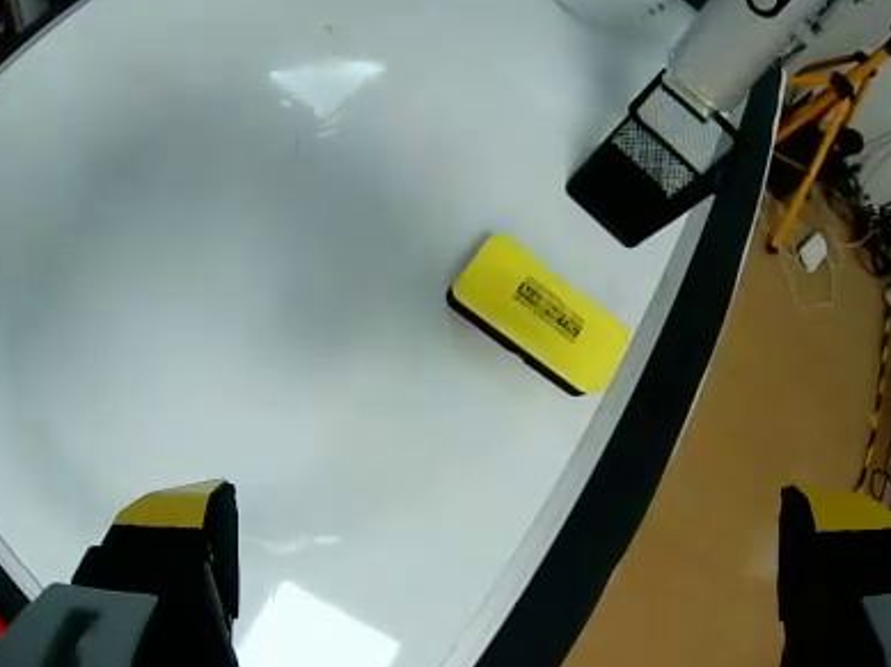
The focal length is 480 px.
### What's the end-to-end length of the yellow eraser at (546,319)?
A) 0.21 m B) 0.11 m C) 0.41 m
B

